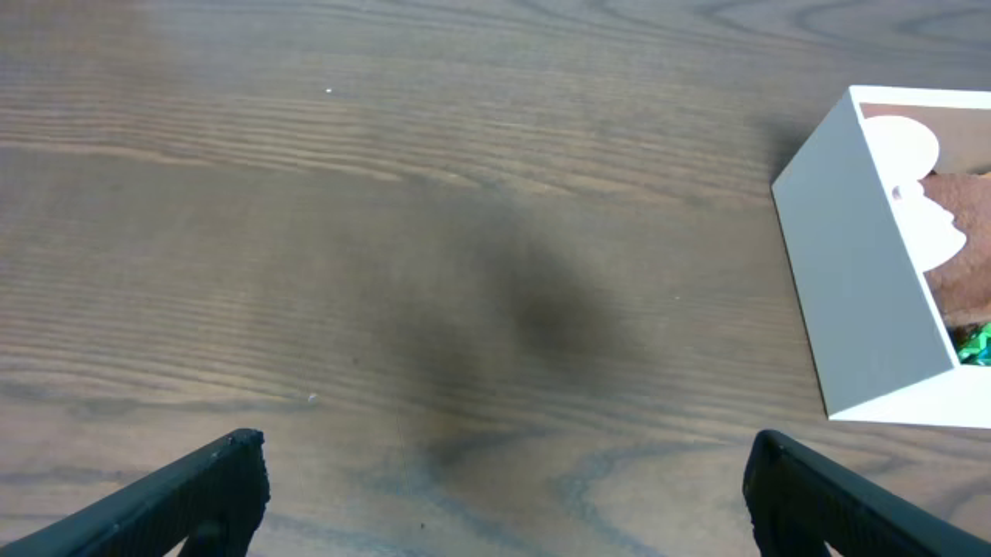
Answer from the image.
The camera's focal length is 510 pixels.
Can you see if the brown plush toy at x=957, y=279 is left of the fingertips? nope
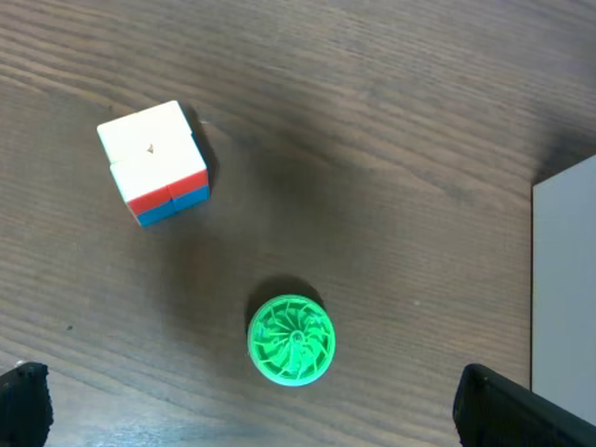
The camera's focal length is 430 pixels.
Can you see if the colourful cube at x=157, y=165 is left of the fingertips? yep
